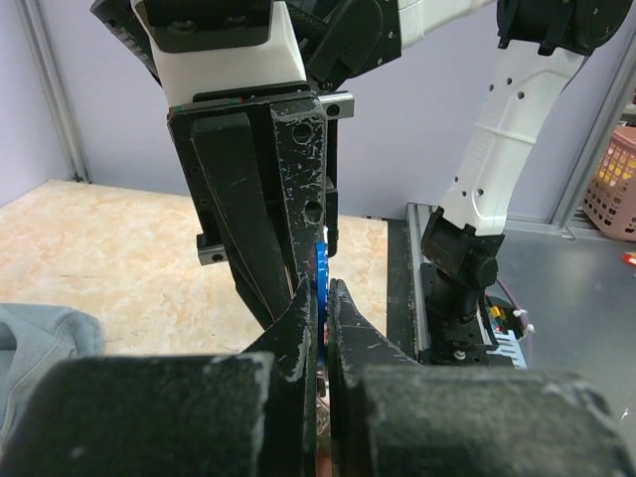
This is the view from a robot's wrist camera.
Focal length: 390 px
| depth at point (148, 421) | 32 millimeters. |
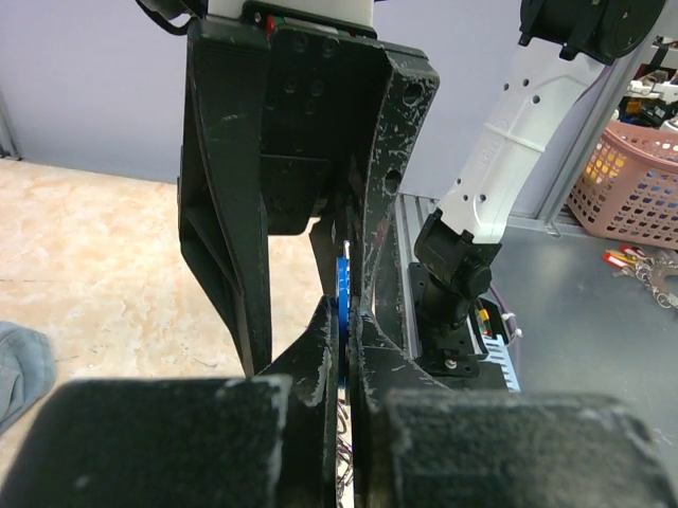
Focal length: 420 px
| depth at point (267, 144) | 159 millimeters. |
